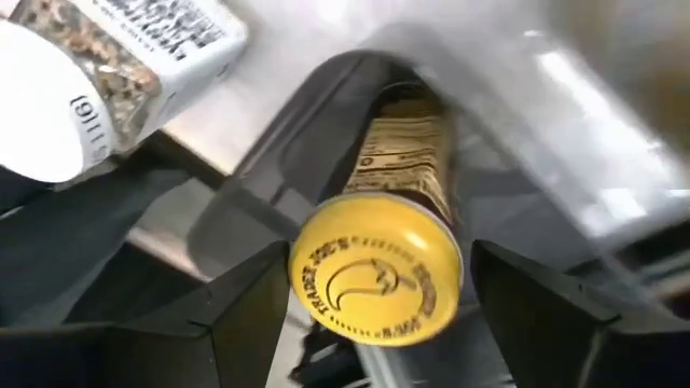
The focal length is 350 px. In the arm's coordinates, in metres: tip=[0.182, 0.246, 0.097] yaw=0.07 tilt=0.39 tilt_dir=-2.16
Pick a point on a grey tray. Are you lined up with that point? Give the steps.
Grey tray: pixel (270, 183)
Where the gripper would land: (385, 254)
Offset right in the image ~ -0.091 m
Offset up in the image ~ -0.058 m, after correcting for the viewing angle (in raw pixels, the point is above the landing spot)
Image right, in the arm's axes = (cos(yaw), sin(yaw)) = (cos(0.07), sin(0.07)) = (0.998, 0.070)
Image up, in the arm's axes = (-sin(yaw), cos(yaw)) = (-0.070, 0.998)
Move = offset right * image right + offset up * image up = -0.091 * (0.998, 0.070) + (-0.058) * (-0.070, 0.998) = (-0.087, -0.064) m
New position = tip + move = (0.182, 0.246) + (-0.087, -0.064) = (0.095, 0.182) m
Distance to move = sqrt((-0.087)**2 + (-0.064)**2) = 0.108 m
Lined up (within 0.02 m)? 0.108 >= 0.02, so no
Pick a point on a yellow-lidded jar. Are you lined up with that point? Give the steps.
Yellow-lidded jar: pixel (375, 283)
Where the gripper would land: (385, 254)
Offset right in the image ~ -0.001 m
Offset up in the image ~ 0.006 m, after correcting for the viewing angle (in raw pixels, the point is below the landing spot)
Image right, in the arm's axes = (cos(yaw), sin(yaw)) = (cos(0.07), sin(0.07)) = (0.998, 0.070)
Image up, in the arm's axes = (-sin(yaw), cos(yaw)) = (-0.070, 0.998)
Move = offset right * image right + offset up * image up = -0.001 * (0.998, 0.070) + 0.006 * (-0.070, 0.998) = (-0.001, 0.006) m
New position = tip + move = (0.182, 0.246) + (-0.001, 0.006) = (0.181, 0.252) m
Distance to move = sqrt((-0.001)**2 + 0.006**2) = 0.006 m
Lined up (within 0.02 m)? 0.006 < 0.02, so yes
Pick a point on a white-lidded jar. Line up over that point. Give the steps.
White-lidded jar: pixel (76, 77)
Where the gripper would land: (385, 254)
Offset right in the image ~ -0.087 m
Offset up in the image ~ 0.049 m
Image right, in the arm's axes = (cos(yaw), sin(yaw)) = (cos(0.07), sin(0.07)) = (0.998, 0.070)
Image up, in the arm's axes = (-sin(yaw), cos(yaw)) = (-0.070, 0.998)
Move = offset right * image right + offset up * image up = -0.087 * (0.998, 0.070) + 0.049 * (-0.070, 0.998) = (-0.090, 0.043) m
New position = tip + move = (0.182, 0.246) + (-0.090, 0.043) = (0.092, 0.289) m
Distance to move = sqrt((-0.090)**2 + 0.043**2) = 0.100 m
Lined up before the move (within 0.02 m)? 0.100 >= 0.02, so no
